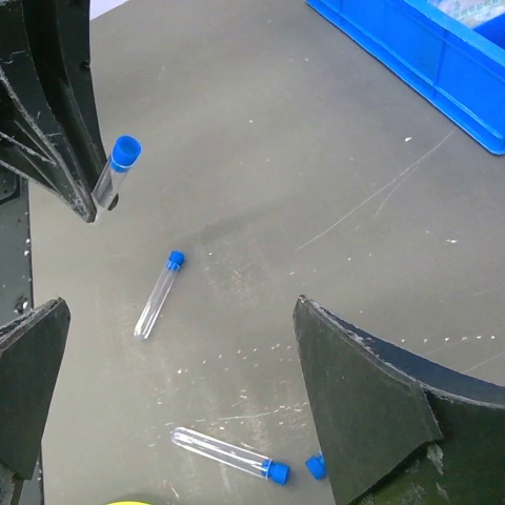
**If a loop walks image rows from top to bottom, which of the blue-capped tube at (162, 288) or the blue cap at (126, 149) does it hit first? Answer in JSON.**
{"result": "the blue cap"}

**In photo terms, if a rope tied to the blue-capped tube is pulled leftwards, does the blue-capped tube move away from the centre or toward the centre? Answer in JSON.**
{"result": "away from the centre"}

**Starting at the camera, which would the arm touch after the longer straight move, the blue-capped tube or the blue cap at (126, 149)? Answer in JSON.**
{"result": "the blue-capped tube"}

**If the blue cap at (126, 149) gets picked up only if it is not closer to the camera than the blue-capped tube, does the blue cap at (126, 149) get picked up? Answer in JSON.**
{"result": "no"}

